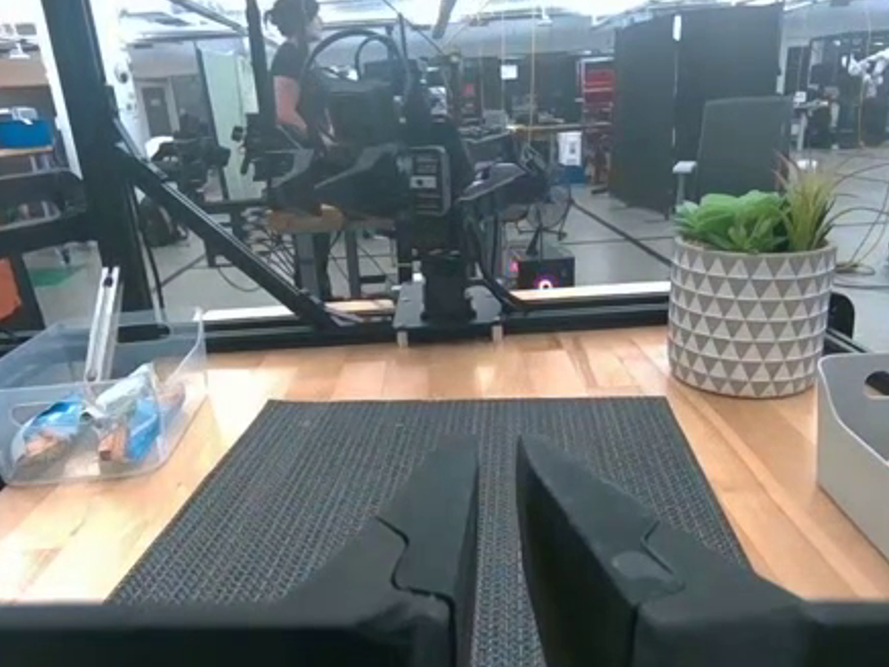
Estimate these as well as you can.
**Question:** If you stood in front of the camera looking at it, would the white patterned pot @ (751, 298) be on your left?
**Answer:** Yes

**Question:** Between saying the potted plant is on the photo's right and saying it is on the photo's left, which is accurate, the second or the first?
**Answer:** The first

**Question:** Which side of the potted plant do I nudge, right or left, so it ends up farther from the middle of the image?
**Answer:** Left

